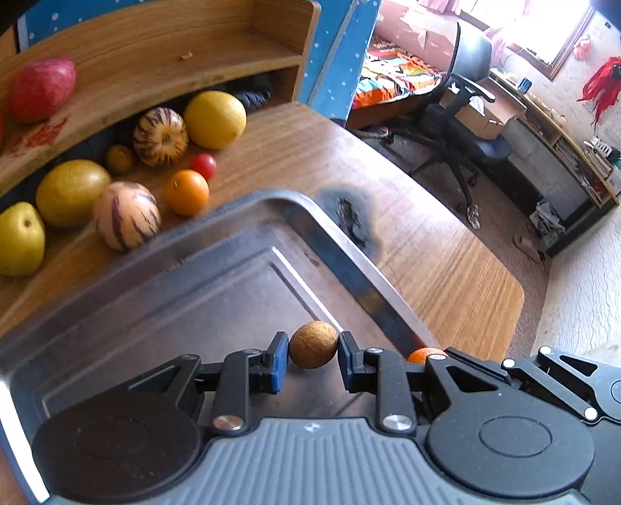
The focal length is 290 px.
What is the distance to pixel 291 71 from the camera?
0.290 metres

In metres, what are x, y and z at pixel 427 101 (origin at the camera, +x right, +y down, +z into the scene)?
(0.655, -0.958, 1.350)

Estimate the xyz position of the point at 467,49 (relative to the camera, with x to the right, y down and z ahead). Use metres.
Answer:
(0.758, -1.080, 0.951)

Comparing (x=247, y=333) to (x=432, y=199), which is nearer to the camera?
(x=247, y=333)

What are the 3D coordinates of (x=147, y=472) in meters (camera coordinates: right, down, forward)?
(-0.033, 0.040, 0.039)

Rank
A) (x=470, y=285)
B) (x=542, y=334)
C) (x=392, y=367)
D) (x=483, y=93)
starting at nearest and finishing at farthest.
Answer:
(x=392, y=367), (x=470, y=285), (x=483, y=93), (x=542, y=334)

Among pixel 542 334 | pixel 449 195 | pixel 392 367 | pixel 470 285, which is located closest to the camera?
pixel 392 367

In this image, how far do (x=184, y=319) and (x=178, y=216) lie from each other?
8.4 cm

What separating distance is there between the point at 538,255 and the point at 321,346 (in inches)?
81.18

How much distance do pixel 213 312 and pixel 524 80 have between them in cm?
219.7

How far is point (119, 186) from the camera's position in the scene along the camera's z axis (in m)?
0.159

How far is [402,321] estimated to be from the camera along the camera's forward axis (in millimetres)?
194

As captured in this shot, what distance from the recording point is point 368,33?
0.345m

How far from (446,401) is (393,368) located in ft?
0.075

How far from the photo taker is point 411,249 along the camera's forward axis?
0.246 metres

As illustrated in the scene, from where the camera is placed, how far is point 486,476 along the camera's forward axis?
0.038 meters

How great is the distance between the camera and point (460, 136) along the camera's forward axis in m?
1.183

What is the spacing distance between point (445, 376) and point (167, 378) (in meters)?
0.092

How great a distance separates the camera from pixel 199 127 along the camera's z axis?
223 mm

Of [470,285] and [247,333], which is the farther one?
[470,285]

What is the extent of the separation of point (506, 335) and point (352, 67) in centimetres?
46.0

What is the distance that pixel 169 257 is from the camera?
0.602 feet

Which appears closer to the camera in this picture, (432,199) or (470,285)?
(470,285)
